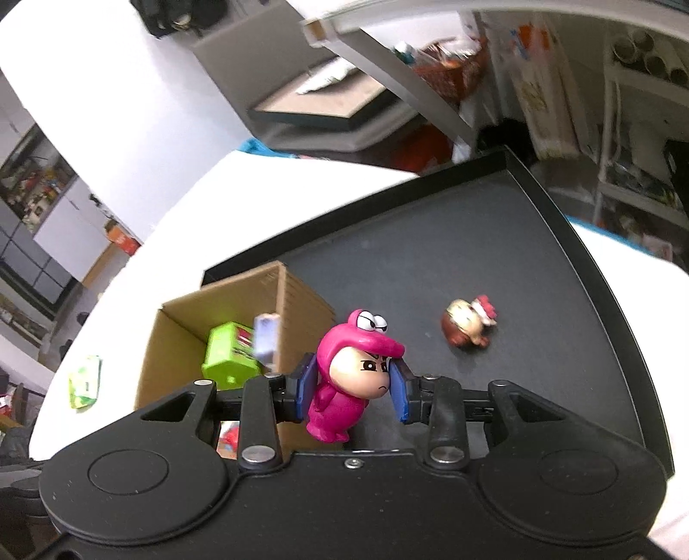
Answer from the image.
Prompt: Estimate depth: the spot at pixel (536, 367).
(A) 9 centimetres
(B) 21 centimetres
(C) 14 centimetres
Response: (B) 21 centimetres

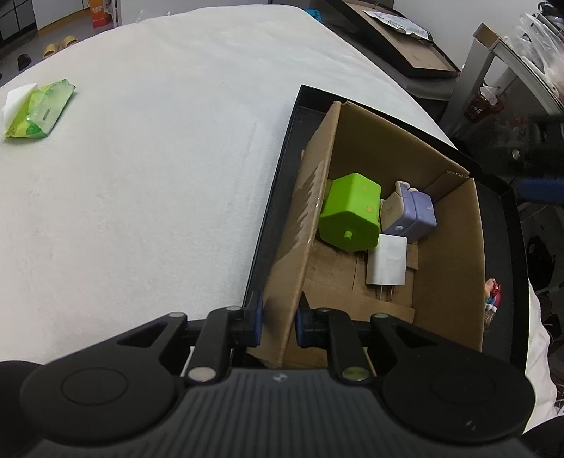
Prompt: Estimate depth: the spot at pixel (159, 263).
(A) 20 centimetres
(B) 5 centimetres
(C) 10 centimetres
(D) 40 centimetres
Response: (A) 20 centimetres

